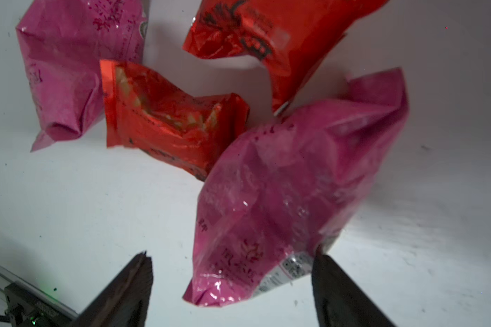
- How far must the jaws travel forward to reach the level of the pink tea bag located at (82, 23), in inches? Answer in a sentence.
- Moving straight along its axis, the tool tip reaches the level of the pink tea bag located at (82, 23) after 3.5 in.
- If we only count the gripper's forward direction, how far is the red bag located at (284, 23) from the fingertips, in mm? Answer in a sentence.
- Along the gripper's pointing direction, the red bag located at (284, 23) lies ahead of the fingertips by 31 mm.
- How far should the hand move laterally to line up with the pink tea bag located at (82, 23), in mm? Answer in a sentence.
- I need to move sideways to line up with the pink tea bag located at (82, 23), and the move is 86 mm left.
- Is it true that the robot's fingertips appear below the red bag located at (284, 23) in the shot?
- Yes.
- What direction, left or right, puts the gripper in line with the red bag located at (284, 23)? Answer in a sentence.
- Relative to the end effector, the red bag located at (284, 23) falls on the right.
